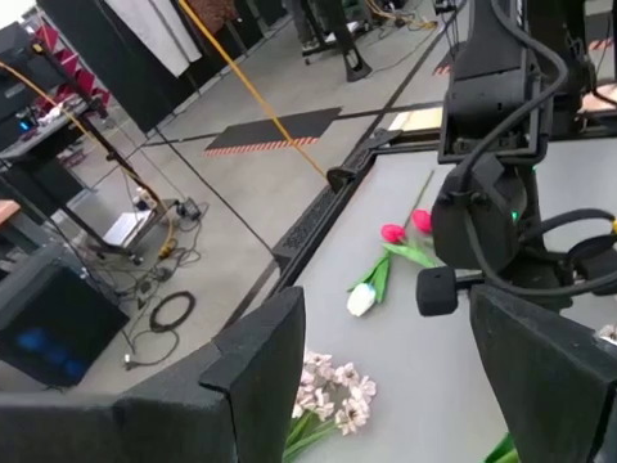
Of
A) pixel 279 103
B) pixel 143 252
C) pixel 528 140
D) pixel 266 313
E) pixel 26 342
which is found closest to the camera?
pixel 266 313

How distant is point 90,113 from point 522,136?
9.426ft

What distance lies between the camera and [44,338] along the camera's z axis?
2208mm

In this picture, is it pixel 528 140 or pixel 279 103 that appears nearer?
pixel 528 140

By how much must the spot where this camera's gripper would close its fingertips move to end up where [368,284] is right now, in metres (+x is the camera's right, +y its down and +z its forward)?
(0.067, 0.057, 0.490)

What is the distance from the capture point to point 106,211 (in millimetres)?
3505

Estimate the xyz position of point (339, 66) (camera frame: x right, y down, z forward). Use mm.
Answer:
(317, -1623, 4090)

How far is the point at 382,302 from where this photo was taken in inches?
23.04

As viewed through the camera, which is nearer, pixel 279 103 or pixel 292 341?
pixel 292 341

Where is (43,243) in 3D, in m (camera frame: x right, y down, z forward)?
(-1.477, 0.070, 2.457)

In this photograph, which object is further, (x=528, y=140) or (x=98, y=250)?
(x=98, y=250)

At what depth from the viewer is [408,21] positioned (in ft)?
13.446

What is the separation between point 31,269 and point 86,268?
0.279 metres

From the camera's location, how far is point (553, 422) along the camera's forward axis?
6.6cm

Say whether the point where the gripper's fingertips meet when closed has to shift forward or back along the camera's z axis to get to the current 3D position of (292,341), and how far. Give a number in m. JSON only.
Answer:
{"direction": "back", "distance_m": 0.018}

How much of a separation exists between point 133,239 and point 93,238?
0.989ft

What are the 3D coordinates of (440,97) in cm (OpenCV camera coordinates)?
(88.7, -90.2, 273.1)

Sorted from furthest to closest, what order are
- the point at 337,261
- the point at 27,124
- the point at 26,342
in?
the point at 27,124, the point at 26,342, the point at 337,261

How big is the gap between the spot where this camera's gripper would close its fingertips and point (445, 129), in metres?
0.261

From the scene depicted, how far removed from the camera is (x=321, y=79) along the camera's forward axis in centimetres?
404.4

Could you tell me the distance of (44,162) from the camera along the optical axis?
2.621m

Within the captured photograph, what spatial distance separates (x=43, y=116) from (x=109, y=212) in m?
0.999

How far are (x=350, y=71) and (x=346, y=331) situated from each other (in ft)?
11.356

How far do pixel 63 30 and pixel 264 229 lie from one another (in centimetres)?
364.3

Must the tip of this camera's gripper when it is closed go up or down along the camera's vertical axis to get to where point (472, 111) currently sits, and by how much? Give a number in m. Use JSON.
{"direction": "up", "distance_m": 0.114}

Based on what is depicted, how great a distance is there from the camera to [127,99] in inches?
198.73

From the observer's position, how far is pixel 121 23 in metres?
4.902
